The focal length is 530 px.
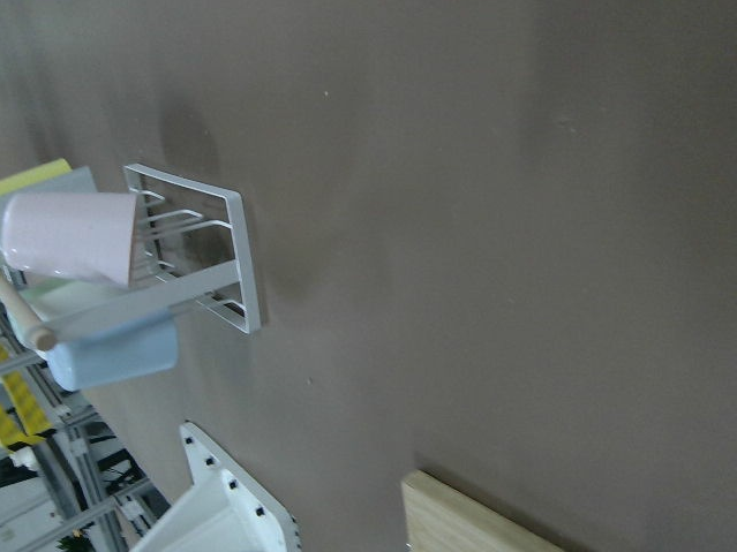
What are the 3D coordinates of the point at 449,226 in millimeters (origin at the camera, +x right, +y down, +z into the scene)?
(43, -27, 287)

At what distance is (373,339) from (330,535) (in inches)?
10.78

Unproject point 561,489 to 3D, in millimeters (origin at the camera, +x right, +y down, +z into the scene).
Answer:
(104, 116, 289)

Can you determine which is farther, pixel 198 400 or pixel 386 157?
pixel 198 400

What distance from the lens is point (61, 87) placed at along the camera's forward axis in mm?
708

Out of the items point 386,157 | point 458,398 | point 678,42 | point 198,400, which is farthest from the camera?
point 198,400

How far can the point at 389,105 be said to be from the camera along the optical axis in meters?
0.291

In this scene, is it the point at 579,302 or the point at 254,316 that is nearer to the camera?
the point at 579,302

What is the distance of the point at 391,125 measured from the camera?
0.294 meters

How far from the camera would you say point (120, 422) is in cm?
116.4

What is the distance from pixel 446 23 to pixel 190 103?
11.12 inches

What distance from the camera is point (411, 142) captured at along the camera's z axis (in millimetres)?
288

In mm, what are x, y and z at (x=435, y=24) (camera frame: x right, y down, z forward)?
(32, -119, 253)

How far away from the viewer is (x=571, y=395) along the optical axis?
26.4 centimetres

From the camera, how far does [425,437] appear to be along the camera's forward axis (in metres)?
0.365

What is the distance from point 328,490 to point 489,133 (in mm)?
385

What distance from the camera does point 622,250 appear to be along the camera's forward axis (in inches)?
8.73

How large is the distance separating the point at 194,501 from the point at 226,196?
421 mm

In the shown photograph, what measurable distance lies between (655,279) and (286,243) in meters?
0.271

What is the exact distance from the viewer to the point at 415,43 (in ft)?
0.868

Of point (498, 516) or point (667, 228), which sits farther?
point (498, 516)

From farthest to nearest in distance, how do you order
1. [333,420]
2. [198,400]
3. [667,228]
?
[198,400], [333,420], [667,228]

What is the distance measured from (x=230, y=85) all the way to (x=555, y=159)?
0.270 metres
